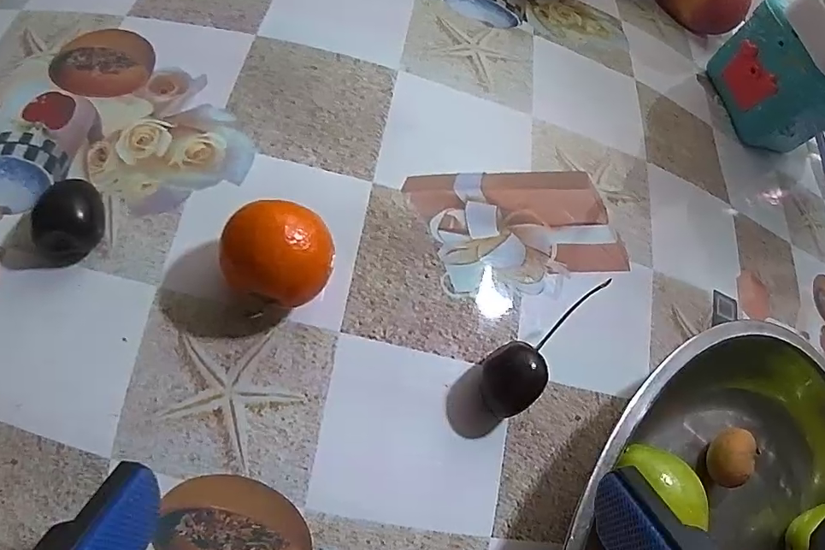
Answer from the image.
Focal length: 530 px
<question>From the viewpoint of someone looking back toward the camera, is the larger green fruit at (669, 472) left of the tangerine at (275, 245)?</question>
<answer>yes</answer>
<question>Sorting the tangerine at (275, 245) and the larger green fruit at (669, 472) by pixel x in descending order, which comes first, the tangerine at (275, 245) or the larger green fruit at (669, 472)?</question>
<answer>the larger green fruit</answer>
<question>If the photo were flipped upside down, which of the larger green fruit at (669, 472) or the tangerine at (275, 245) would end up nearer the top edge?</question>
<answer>the larger green fruit</answer>
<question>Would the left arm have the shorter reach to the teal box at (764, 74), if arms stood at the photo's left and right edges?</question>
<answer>no</answer>
